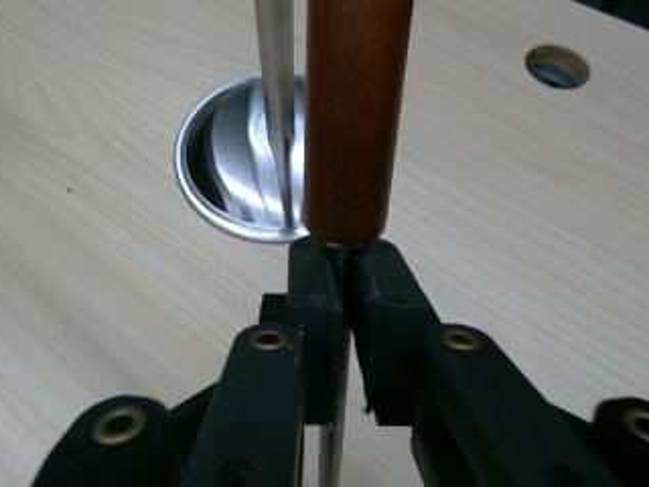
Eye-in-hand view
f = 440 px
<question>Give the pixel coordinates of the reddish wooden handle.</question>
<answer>(357, 112)</answer>
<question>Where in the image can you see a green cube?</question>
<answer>No green cube visible</answer>
